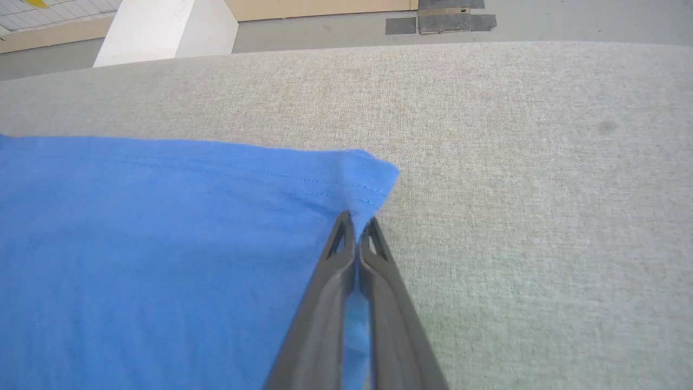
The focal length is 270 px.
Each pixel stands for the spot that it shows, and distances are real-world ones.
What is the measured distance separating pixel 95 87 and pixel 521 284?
34.9 cm

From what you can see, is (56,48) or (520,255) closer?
(520,255)

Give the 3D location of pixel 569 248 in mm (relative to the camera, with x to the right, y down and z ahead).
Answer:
(110, 27, 130)

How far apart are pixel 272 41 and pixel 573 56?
703mm

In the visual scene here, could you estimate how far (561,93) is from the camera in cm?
16.2

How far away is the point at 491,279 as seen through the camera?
13.0cm

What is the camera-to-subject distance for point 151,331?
0.138 m

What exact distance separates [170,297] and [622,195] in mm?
247

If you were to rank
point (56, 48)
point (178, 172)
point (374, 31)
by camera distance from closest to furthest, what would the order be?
1. point (178, 172)
2. point (374, 31)
3. point (56, 48)

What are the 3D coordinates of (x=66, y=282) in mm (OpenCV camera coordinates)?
(-167, 53, 152)

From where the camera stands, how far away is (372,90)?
0.592 ft

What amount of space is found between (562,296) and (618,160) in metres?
0.085

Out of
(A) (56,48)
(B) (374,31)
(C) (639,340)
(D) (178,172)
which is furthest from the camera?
(A) (56,48)

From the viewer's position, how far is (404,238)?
0.465ft

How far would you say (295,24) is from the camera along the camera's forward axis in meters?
0.701

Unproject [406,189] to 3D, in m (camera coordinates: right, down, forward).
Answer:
(0.034, -0.002, 0.151)

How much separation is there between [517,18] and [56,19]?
1.283 metres

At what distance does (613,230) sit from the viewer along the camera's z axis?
0.428 ft

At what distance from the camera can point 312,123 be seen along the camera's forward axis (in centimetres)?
17.5

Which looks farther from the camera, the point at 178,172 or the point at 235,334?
the point at 178,172

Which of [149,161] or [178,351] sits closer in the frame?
[178,351]

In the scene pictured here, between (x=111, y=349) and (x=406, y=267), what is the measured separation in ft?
0.535

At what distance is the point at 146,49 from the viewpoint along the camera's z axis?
54.7 centimetres
